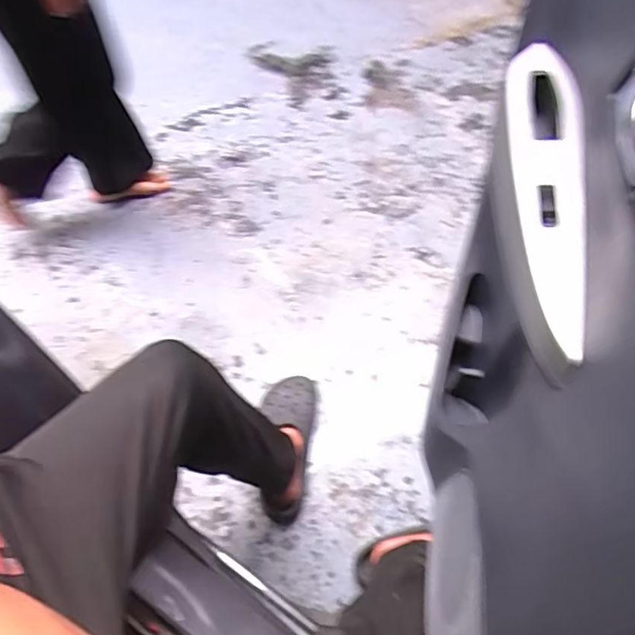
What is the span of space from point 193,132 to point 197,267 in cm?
51.3

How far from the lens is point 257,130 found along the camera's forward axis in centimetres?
164.5

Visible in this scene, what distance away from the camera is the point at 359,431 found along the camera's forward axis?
1146 mm

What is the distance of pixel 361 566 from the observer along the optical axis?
0.952 metres

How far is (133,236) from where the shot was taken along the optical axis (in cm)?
138.6

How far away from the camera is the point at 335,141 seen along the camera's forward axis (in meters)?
1.599

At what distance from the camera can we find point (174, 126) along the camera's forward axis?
1.618 metres

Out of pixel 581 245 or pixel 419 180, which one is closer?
pixel 581 245

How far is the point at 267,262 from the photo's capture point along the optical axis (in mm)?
1384

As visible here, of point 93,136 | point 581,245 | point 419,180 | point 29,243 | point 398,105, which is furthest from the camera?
point 398,105

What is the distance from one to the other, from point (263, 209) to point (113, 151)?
390mm

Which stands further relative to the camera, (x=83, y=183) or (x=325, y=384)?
(x=83, y=183)

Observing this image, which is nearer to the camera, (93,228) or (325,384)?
(325,384)

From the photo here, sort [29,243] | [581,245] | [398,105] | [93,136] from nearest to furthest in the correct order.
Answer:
[581,245] → [93,136] → [29,243] → [398,105]

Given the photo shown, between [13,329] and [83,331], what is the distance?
64.2cm

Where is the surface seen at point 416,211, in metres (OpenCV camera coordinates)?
(0.267, -0.285, 1.489)

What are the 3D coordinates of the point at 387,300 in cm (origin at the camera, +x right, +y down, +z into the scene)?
(16.7, -4.1, 132.4)

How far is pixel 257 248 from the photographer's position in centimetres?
140.4

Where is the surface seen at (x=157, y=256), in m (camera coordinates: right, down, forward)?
(-0.394, -0.151, 1.368)

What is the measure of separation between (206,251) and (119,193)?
274 millimetres

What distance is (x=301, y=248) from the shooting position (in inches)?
54.94

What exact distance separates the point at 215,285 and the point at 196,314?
0.097m

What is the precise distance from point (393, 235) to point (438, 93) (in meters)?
0.672
